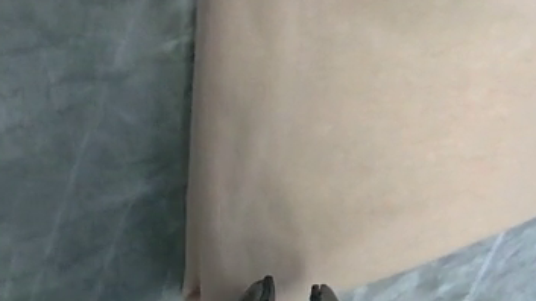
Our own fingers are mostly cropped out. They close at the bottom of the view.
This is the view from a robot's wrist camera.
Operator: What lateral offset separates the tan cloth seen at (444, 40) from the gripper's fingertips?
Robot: 4.2 cm right.
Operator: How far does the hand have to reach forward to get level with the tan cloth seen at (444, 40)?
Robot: 6.8 cm.
